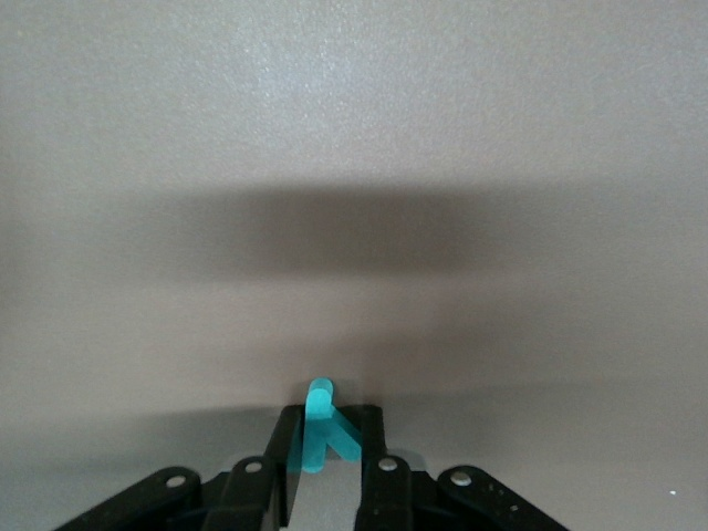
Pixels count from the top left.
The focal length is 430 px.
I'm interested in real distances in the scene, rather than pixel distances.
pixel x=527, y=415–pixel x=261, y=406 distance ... 9.6 centimeters
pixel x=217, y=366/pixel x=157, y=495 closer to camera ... Pixel x=157, y=495
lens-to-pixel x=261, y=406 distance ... 15.3 centimeters
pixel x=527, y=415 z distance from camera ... 15.5 centimeters
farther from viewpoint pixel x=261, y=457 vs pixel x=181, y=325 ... Pixel x=181, y=325
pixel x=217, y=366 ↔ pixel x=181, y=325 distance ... 1.9 centimeters
